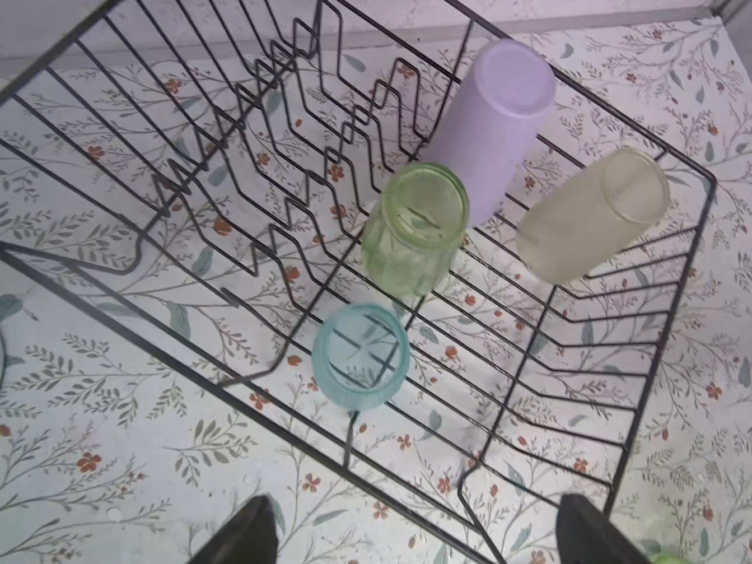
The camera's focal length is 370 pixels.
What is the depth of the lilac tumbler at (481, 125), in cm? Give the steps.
Actual span: about 6.3 cm
Endpoints: (448, 107), (526, 150)
Span in the image = sqrt((526 - 448)^2 + (150 - 107)^2) = 89 px
Distance = focal length * actual span / span in the image = 370 * 6.3 / 89 = 26.2 cm
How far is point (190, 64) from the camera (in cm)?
37.4
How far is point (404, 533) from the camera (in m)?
0.32
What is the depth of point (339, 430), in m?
0.33
